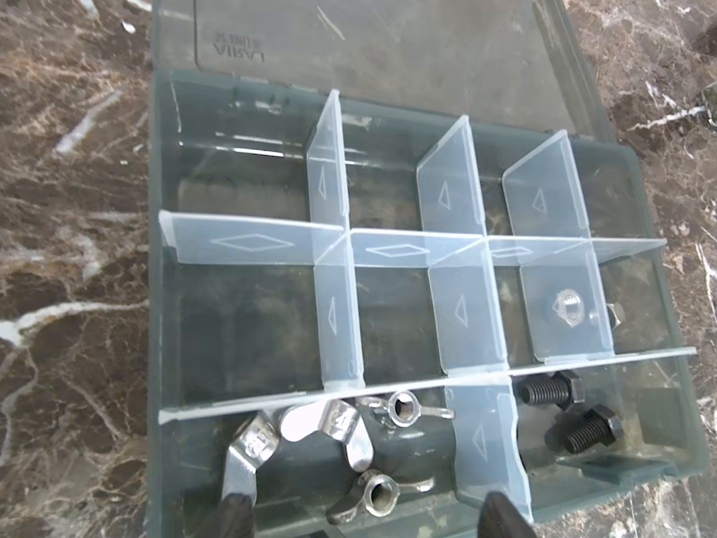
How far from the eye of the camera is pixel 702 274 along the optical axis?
354mm

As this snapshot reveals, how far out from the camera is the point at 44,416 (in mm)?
165

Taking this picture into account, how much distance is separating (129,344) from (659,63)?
1.721 ft

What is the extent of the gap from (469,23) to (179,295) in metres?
0.287

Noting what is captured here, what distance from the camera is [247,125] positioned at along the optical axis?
207 millimetres

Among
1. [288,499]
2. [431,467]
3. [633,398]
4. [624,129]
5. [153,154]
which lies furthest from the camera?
[624,129]

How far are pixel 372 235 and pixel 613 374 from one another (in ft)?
0.726

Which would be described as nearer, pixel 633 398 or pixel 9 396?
pixel 9 396

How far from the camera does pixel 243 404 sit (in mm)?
138

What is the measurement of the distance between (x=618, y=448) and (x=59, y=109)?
1.246ft

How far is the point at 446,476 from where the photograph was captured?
0.216 meters

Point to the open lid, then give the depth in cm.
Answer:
(373, 10), 28.6 cm

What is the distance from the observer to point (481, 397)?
0.198m

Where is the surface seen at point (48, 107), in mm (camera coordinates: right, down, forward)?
(-147, -71, 196)

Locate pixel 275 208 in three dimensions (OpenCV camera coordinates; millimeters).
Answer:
(-45, -30, 221)

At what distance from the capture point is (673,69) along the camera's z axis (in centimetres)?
42.0

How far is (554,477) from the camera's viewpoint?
22.5cm

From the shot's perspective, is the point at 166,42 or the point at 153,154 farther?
the point at 166,42
